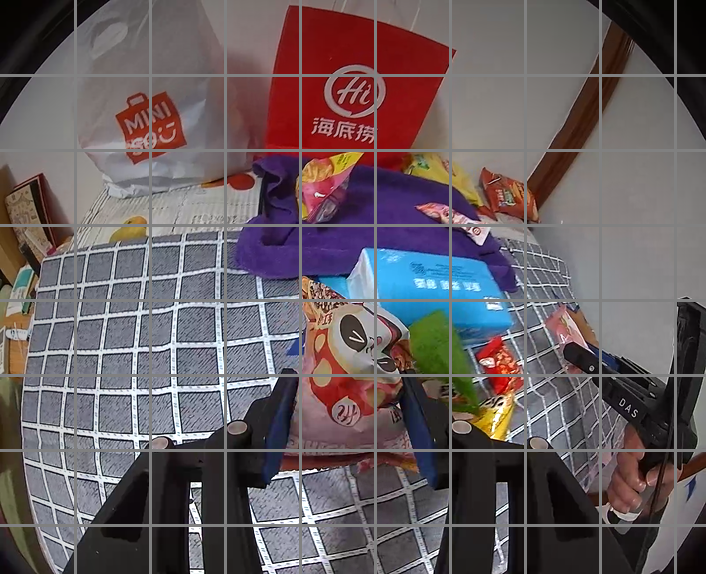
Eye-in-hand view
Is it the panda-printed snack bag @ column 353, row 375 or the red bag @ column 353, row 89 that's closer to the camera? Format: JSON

{"value": "panda-printed snack bag"}

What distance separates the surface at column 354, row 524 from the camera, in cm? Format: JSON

{"value_cm": 15.8}

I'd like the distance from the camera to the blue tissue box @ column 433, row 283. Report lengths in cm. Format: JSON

{"value_cm": 23.8}

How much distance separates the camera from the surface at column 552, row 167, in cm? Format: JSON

{"value_cm": 50.6}

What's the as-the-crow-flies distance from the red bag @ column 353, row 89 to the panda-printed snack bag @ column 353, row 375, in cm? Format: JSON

{"value_cm": 37.1}

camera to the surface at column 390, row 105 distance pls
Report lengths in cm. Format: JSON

{"value_cm": 30.8}

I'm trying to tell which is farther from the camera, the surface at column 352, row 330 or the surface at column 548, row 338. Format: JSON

{"value": "surface at column 548, row 338"}

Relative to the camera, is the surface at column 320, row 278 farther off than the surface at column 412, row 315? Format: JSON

{"value": true}

